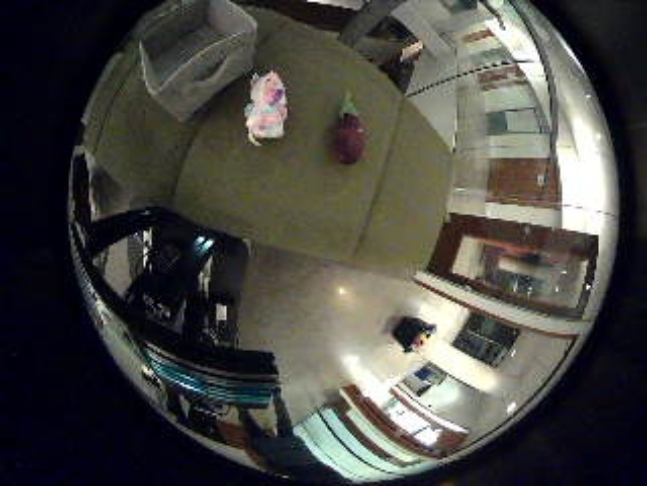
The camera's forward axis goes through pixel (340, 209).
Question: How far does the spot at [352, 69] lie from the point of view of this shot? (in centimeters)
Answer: It's 41.8 centimeters away.

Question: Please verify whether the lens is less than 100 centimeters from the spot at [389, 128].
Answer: Yep

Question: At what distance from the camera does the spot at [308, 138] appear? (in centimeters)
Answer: It's about 38.0 centimeters away.

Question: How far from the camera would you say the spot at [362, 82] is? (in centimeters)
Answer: About 44.5 centimeters from the camera.

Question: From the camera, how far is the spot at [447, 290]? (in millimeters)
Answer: 1631 millimeters from the camera.

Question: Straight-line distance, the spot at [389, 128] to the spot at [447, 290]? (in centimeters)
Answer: Approximately 218.6 centimeters.

